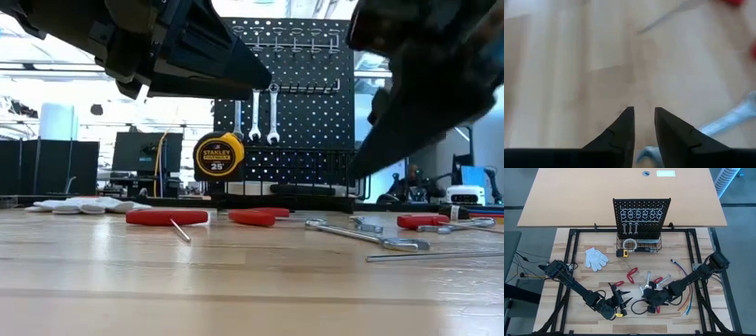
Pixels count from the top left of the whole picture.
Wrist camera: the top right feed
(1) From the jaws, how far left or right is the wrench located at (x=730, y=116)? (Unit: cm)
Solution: Right by 7.4 cm.
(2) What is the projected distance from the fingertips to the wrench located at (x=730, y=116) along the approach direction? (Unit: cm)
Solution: 2.5 cm.
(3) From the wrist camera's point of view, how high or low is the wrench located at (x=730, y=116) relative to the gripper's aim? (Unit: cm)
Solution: Down by 1.7 cm.
